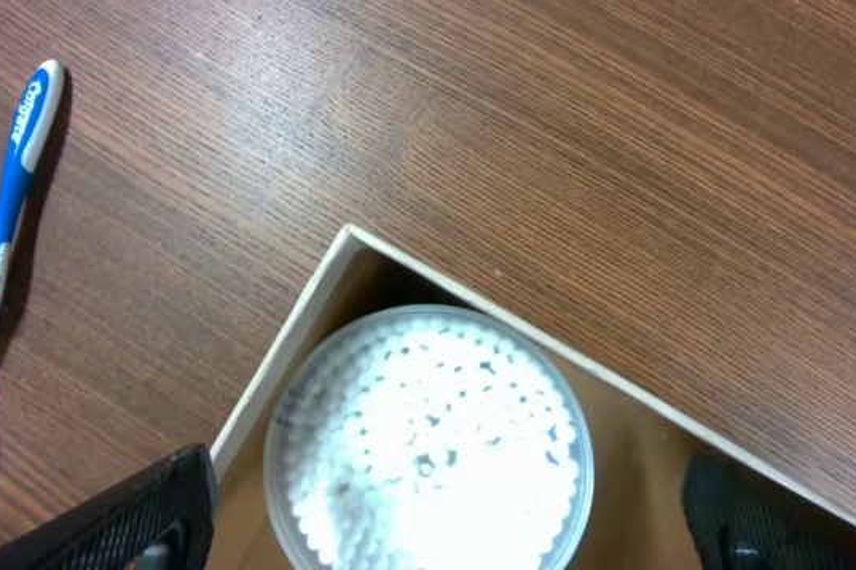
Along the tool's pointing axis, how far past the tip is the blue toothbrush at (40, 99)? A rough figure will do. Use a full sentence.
Measured along the approach axis, the fingertips are short of the blue toothbrush at (40, 99) by 0.15 metres.

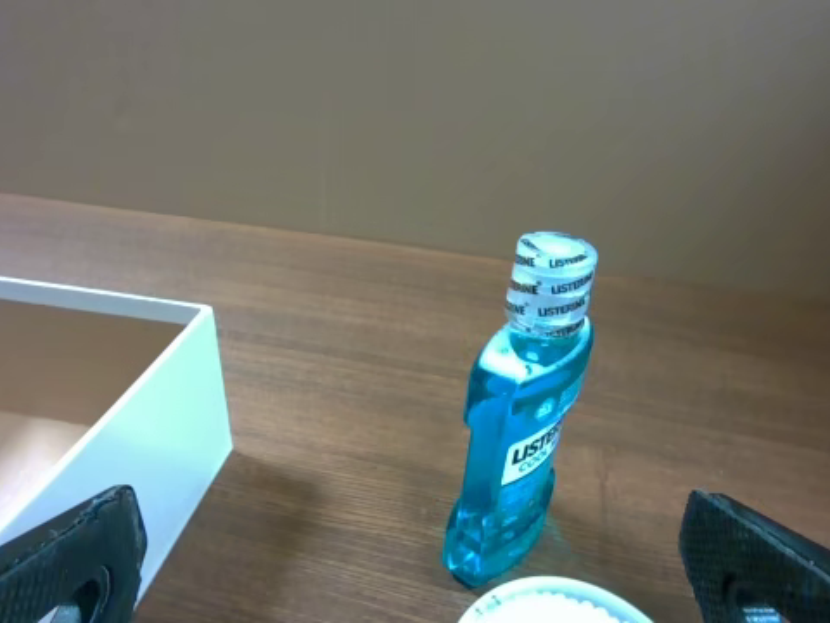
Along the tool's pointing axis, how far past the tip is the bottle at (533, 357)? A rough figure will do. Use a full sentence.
Measured along the approach axis, the fingertips are short of the bottle at (533, 357) by 0.12 metres.

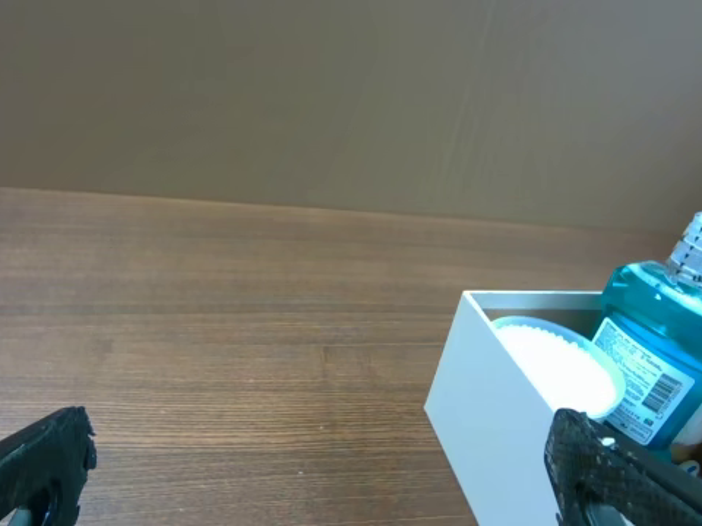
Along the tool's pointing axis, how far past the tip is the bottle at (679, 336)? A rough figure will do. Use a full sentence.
Measured along the approach axis, the fingertips are short of the bottle at (679, 336) by 0.14 metres.

